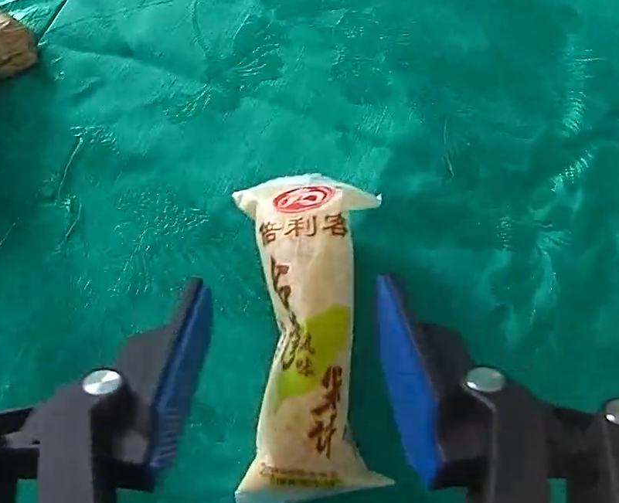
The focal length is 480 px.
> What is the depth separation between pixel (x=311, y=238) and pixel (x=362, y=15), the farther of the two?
5.0 cm more distance.
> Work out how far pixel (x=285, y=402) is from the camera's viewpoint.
Around 10.9 cm.
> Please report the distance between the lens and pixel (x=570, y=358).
It's about 13.0 cm away.
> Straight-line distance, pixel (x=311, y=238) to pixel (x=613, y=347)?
I get 10.5 cm.
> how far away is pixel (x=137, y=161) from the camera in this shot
Depth: 15.5 cm.
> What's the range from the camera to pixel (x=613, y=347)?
That's 12.9 cm.
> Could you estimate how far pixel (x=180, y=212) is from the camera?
15.0 cm.
